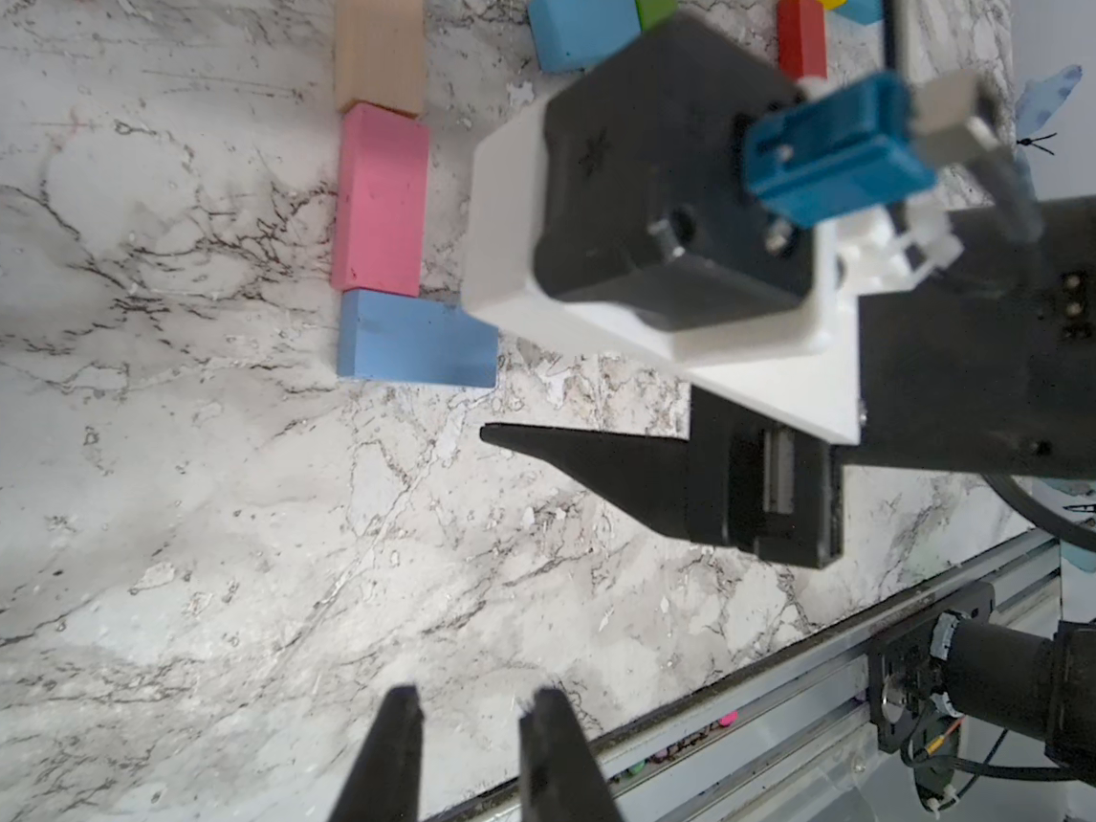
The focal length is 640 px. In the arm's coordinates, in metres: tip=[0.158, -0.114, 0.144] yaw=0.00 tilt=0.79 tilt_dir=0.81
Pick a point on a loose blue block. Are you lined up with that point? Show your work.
Loose blue block: pixel (585, 27)
Where the gripper would land if it went straight down: (226, 542)
Offset right in the image: about 0.142 m
Offset up in the image: about 0.194 m
Image right, in the arm's axes = (cos(yaw), sin(yaw)) = (cos(0.00), sin(0.00)) = (1.000, 0.000)
Image up, in the arm's axes = (-sin(yaw), cos(yaw)) = (0.000, 1.000)
Move = offset right * image right + offset up * image up = 0.142 * (1.000, 0.000) + 0.194 * (0.000, 1.000) = (0.142, 0.194) m
Target = tip + move = (0.158, -0.114) + (0.142, 0.194) = (0.300, 0.080) m
Distance to move = sqrt(0.142^2 + 0.194^2) = 0.240 m
Lined up (within 0.02 m)? 0.240 >= 0.02, so no
